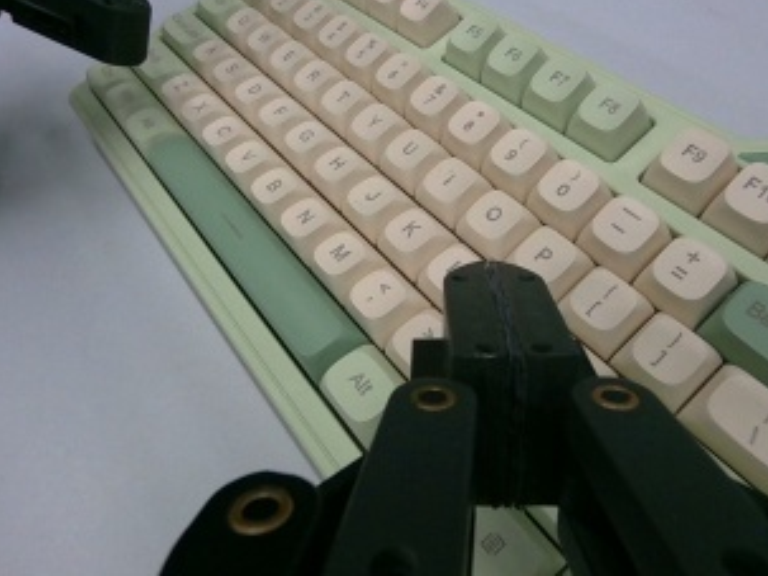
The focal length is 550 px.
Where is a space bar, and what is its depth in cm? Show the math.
Location: (307, 320)
Opposite edges: (229, 268), (271, 232)
Apparent size = √((271 - 229)² + (268 - 232)²) = 55 px
Physical size ≈ 1.6 cm
Distance from the camera = focal length × physical size / apparent size = 550 × 1.6 / 55 = 16.0 cm
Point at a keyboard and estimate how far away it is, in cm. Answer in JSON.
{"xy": [356, 140], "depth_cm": 18.1}
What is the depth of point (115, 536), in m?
0.153
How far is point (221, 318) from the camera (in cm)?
16.2
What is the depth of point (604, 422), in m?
0.062
